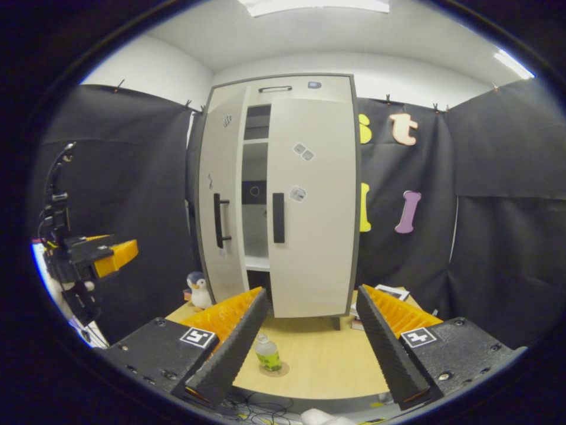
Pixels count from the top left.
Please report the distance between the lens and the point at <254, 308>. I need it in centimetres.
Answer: The point at <254, 308> sits 11.6 cm from the camera.
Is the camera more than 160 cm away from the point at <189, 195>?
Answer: no
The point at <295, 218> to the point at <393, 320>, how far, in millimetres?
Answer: Measured point to point, the point at <295, 218> and the point at <393, 320> are 446 mm apart.
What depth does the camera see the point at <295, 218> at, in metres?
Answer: The range from the camera to the point at <295, 218> is 0.521 m.
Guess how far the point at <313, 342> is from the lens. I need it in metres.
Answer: The point at <313, 342> is at a depth of 0.540 m.
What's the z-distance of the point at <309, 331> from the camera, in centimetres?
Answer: The range from the camera to the point at <309, 331> is 60.8 cm.
